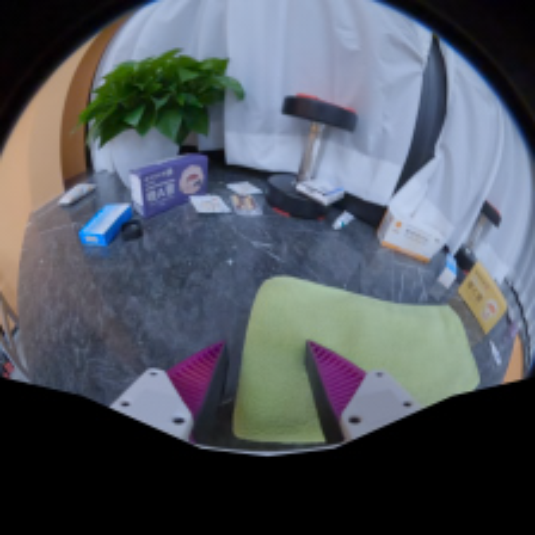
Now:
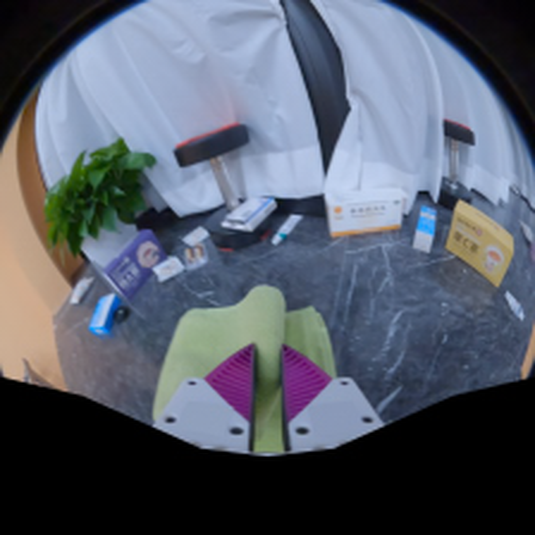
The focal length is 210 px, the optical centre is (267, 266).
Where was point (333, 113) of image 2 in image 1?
[420, 152]
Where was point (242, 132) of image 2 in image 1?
[353, 120]
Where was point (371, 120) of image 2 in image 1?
[444, 172]
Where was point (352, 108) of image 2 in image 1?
[436, 157]
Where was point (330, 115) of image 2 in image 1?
[417, 152]
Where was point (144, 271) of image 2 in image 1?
[179, 195]
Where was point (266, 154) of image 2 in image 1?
[352, 150]
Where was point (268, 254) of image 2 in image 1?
[328, 234]
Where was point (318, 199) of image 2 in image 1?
[380, 209]
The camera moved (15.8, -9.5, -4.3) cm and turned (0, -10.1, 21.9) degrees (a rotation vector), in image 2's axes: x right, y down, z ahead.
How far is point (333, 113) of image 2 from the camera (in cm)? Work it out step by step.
Same point in image 1: (420, 152)
Lens distortion: too large to triangulate
Depth ~ 31.1 cm
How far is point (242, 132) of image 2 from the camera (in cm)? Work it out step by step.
Same point in image 1: (353, 120)
Lens distortion: too large to triangulate
Depth ~ 34.2 cm
